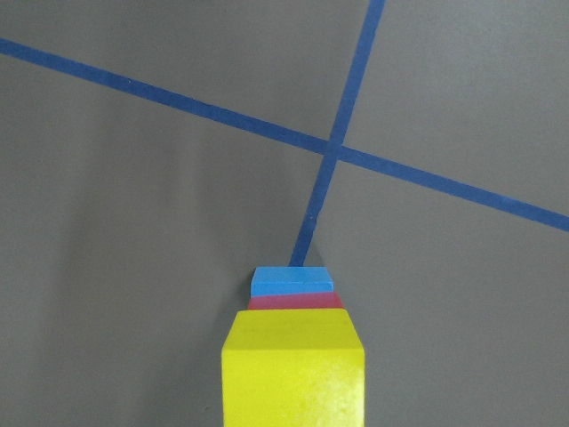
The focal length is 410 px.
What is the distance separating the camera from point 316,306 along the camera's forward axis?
20.9 centimetres

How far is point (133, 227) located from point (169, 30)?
0.447 feet

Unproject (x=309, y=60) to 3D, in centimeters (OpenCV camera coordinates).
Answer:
(1.7, -10.5, 28.0)

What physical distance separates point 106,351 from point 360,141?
234 millimetres

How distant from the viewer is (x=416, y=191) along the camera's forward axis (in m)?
0.286

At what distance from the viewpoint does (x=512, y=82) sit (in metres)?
0.280

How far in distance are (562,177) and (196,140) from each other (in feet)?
0.837

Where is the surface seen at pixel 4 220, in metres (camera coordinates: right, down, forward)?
(-0.196, 0.003, 0.288)

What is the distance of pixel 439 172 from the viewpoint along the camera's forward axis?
0.936 ft

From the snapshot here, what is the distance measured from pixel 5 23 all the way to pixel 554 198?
395 mm

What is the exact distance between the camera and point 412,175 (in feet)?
0.937

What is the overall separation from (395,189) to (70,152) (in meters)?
0.226

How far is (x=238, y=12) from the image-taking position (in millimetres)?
277

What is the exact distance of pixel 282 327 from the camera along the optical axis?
170mm

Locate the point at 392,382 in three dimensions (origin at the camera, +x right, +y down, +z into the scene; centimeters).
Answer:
(7.8, 12.1, 29.7)

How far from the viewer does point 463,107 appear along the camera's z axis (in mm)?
282

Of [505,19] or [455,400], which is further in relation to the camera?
[455,400]

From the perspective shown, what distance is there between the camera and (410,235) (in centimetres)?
28.9

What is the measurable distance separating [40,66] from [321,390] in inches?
10.87
